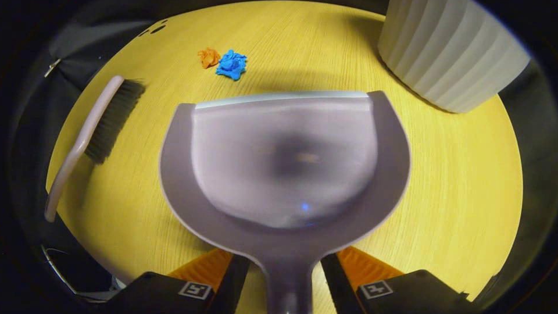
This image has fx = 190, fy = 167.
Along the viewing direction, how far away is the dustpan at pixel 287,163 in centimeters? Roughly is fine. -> 16 centimeters
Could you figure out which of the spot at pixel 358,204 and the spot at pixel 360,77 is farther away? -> the spot at pixel 360,77
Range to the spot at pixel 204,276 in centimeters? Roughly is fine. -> 8 centimeters
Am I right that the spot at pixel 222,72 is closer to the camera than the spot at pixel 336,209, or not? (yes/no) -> no
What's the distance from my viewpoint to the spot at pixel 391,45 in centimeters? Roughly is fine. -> 15 centimeters
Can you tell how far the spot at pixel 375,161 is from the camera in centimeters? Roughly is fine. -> 15 centimeters
